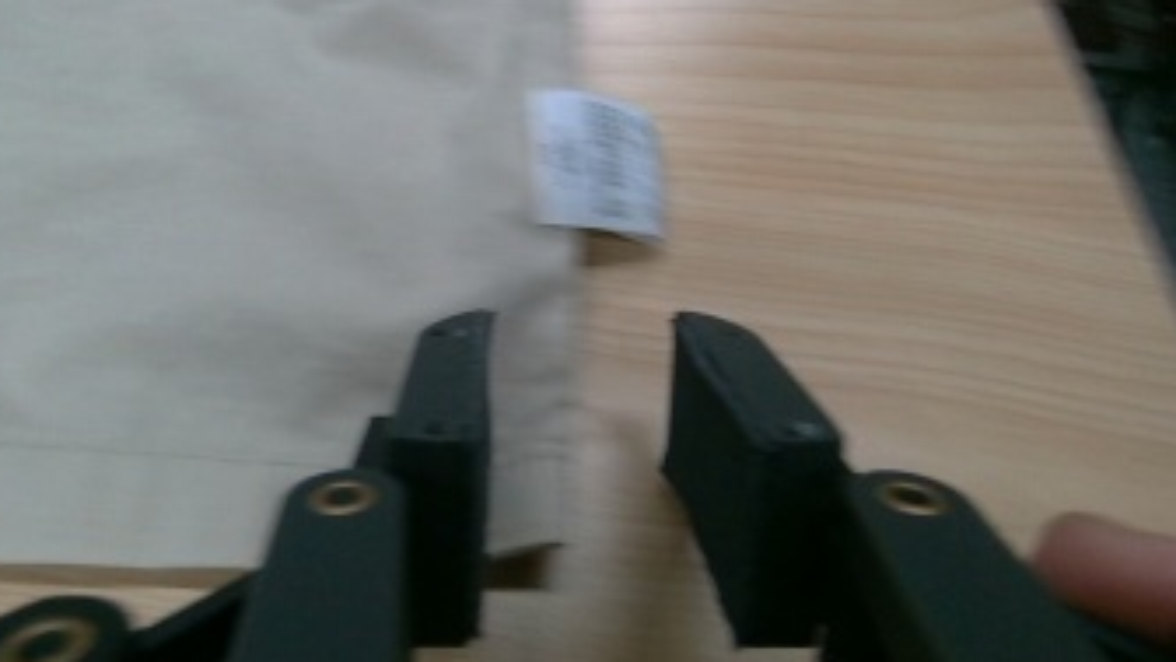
(1) Does the label measure less than 10 millimeters from side to side? Yes or no?
Solution: No
(2) Guess how far the label is from the lens. Answer in millimeters.
Solution: 141 millimeters
